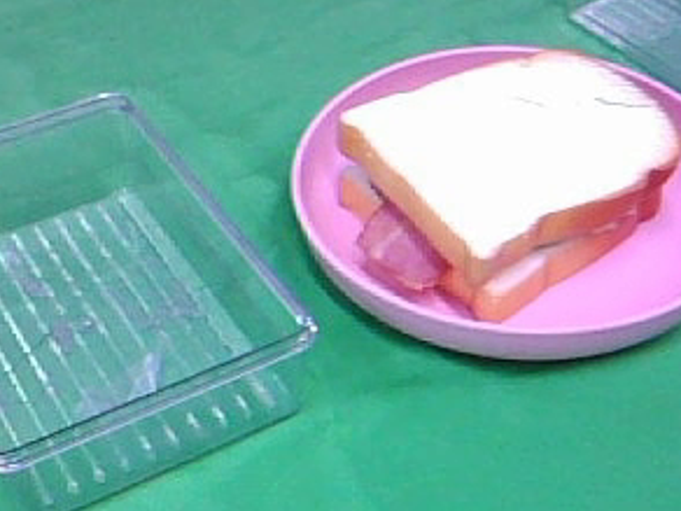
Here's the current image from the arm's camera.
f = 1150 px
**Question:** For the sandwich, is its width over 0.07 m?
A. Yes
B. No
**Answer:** A

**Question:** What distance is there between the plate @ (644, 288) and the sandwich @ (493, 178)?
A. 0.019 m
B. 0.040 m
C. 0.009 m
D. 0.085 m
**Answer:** D

